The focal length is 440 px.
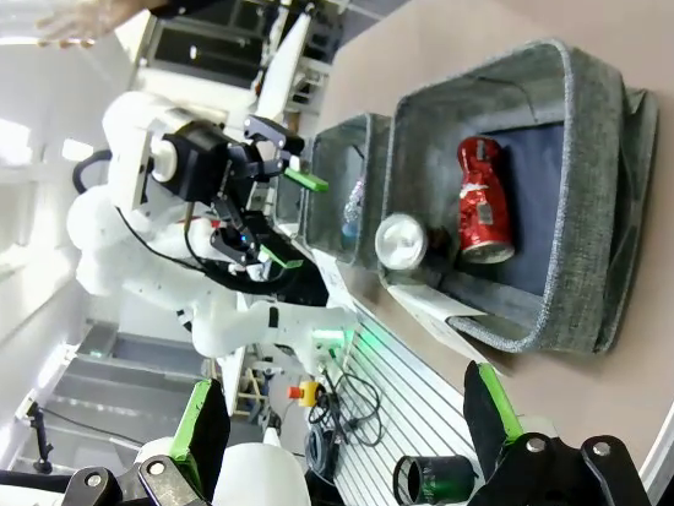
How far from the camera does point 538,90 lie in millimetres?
355

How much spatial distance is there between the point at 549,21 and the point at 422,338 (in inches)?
16.61

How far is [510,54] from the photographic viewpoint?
11.78 inches

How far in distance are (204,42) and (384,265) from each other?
5.660m

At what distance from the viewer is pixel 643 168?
28.6 cm

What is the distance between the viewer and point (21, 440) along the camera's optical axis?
299.5 centimetres

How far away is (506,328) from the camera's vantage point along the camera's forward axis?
352mm

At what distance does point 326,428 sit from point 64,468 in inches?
129.96

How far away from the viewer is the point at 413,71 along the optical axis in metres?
0.745

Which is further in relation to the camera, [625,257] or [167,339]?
[167,339]

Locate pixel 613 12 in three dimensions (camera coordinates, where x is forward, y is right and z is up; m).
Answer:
(0.328, 0.265, 0.234)

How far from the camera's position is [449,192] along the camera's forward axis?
0.523 m

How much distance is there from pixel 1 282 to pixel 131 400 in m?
2.214

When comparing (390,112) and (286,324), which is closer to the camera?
(390,112)

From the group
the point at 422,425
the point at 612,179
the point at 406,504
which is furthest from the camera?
the point at 422,425

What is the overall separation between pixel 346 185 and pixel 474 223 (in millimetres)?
466

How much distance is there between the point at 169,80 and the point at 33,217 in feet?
9.138

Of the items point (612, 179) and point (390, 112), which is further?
point (390, 112)

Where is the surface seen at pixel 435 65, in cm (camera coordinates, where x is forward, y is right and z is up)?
(66.5, 15.8, 30.1)

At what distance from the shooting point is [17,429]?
305.3cm

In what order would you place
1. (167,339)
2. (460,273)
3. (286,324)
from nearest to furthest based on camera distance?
(460,273) < (286,324) < (167,339)

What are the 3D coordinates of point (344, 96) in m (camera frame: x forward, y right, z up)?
(1.111, 0.021, 0.404)

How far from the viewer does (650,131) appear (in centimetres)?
28.2
